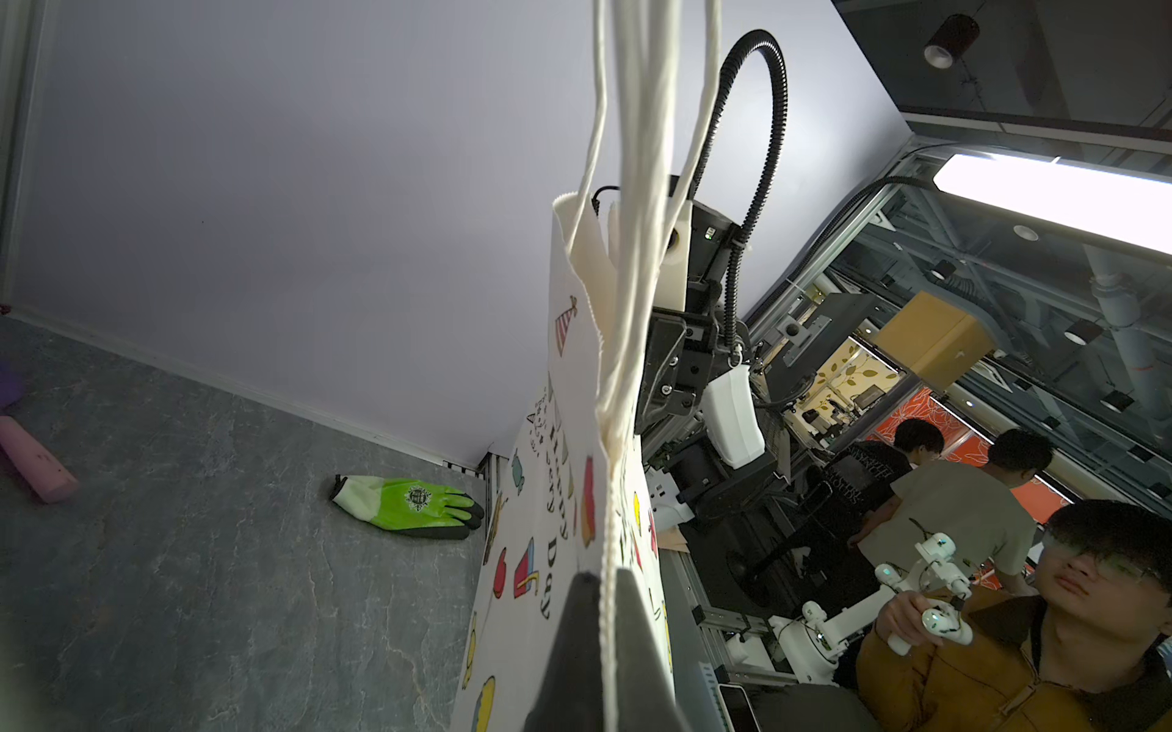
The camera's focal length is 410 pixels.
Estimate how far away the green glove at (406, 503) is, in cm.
61.1
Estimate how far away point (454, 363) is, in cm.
71.6
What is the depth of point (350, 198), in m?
0.558
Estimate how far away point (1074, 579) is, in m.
0.689
